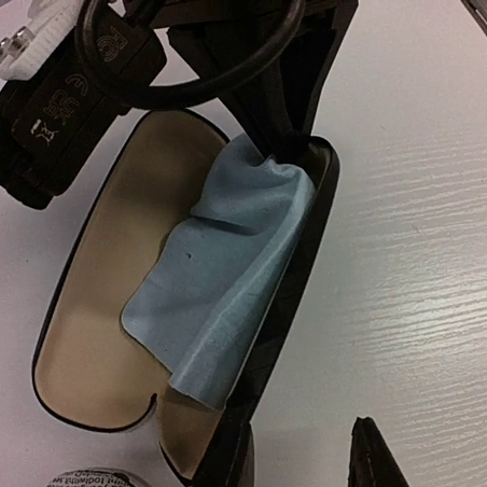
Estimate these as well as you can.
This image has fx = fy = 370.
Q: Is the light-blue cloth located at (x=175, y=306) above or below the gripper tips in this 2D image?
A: In the 2D image, the light-blue cloth located at (x=175, y=306) is above the gripper tips.
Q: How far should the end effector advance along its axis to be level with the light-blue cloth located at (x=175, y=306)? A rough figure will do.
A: 7 cm or so.
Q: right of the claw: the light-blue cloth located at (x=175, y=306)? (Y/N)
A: N
